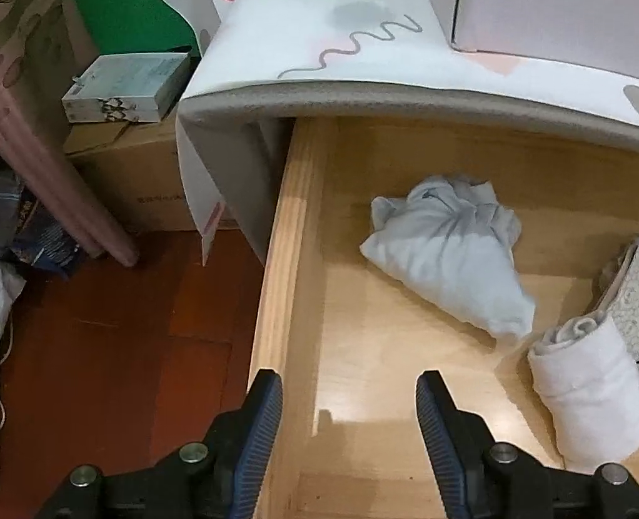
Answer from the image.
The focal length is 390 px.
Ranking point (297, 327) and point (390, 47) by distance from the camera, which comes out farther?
Point (297, 327)
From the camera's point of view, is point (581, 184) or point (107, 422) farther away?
Point (107, 422)
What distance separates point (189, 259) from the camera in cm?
About 65.0 centimetres
